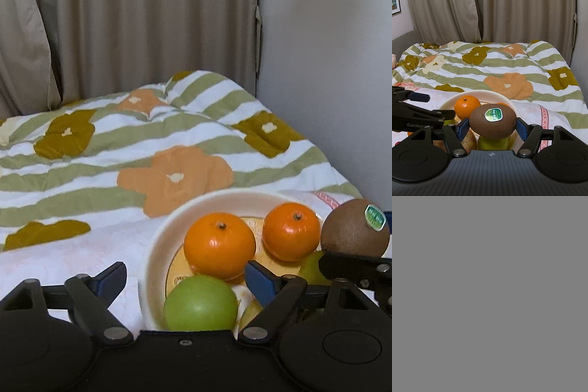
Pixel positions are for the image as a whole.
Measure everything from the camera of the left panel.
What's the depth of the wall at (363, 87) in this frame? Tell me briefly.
About 0.593 m.

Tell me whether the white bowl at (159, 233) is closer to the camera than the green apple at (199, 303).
no

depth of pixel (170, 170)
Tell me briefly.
Estimated at 0.606 m.

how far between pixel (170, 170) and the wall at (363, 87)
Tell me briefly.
Roughly 0.715 m in a straight line.

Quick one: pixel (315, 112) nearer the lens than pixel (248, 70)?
yes

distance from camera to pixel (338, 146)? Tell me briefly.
Estimated at 0.804 m.

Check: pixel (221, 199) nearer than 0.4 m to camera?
yes

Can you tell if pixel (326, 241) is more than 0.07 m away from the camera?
yes

